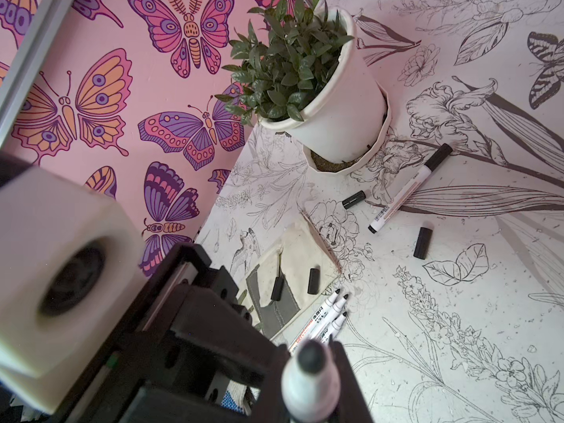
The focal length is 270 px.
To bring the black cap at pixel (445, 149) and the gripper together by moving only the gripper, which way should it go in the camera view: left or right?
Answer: right
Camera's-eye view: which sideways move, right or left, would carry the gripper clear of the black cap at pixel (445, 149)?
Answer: left
